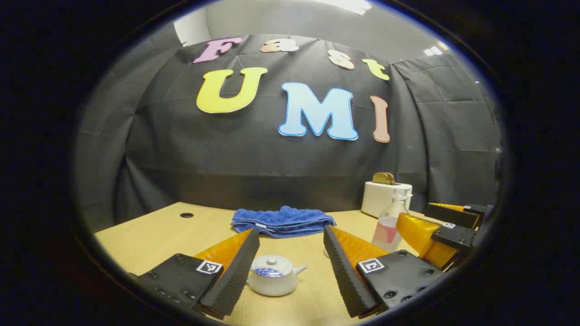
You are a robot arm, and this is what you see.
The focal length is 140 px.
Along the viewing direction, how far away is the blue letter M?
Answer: 62.0 centimeters.
